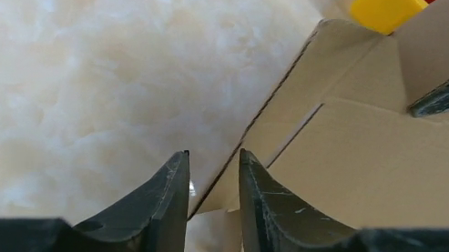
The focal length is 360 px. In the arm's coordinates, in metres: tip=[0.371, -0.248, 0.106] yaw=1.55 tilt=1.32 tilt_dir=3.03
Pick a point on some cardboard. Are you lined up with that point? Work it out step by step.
Cardboard: at (334, 134)
Going straight down, the gripper lands at: (166, 199)
Gap right in the picture: about 0.067 m
Gap up in the picture: about 0.022 m
Picture right, in the arm's axes = (cos(yaw), sin(yaw)) = (cos(1.55), sin(1.55)) = (0.021, 1.000)
Picture up, in the arm's axes = (-sin(yaw), cos(yaw)) = (-1.000, 0.021)
Move = gap right * picture right + gap up * picture up = 0.067 * (0.021, 1.000) + 0.022 * (-1.000, 0.021) = (-0.021, 0.067) m
Target = tip + move = (0.371, -0.248) + (-0.021, 0.067) = (0.350, -0.181) m
Length of the move = sqrt((-0.021)^2 + 0.067^2) = 0.070 m
Lined up (within 0.02 m)? 0.070 >= 0.02, so no
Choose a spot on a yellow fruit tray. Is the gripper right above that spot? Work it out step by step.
Yellow fruit tray: at (389, 2)
Going straight down, the gripper lands at: (166, 199)
Gap right in the picture: about 0.178 m
Gap up in the picture: about 0.177 m
Picture right, in the arm's axes = (cos(yaw), sin(yaw)) = (cos(1.55), sin(1.55)) = (0.021, 1.000)
Picture up, in the arm's axes = (-sin(yaw), cos(yaw)) = (-1.000, 0.021)
Move = gap right * picture right + gap up * picture up = 0.178 * (0.021, 1.000) + 0.177 * (-1.000, 0.021) = (-0.173, 0.182) m
Target = tip + move = (0.371, -0.248) + (-0.173, 0.182) = (0.198, -0.066) m
Length of the move = sqrt((-0.173)^2 + 0.182^2) = 0.251 m
Lined up (within 0.02 m)? 0.251 >= 0.02, so no
